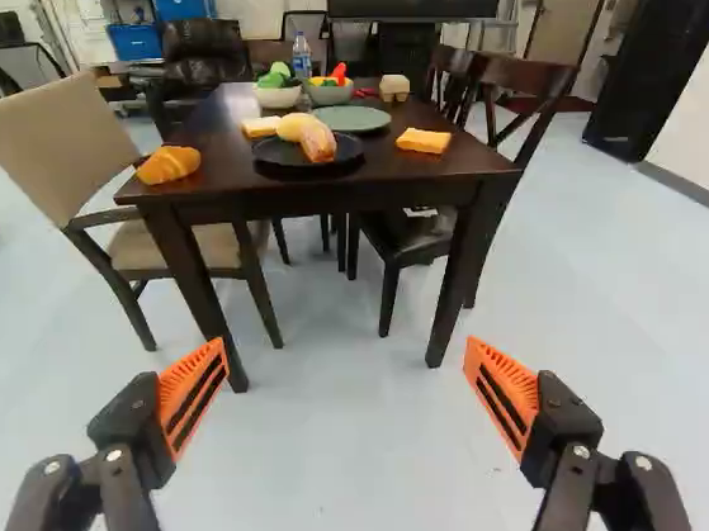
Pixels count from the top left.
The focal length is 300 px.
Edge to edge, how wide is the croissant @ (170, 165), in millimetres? 69mm
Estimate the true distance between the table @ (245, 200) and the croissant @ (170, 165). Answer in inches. 6.0in
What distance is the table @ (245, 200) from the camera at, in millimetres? 588mm
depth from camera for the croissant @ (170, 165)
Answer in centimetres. 57.0cm
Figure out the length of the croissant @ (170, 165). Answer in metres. 0.122m
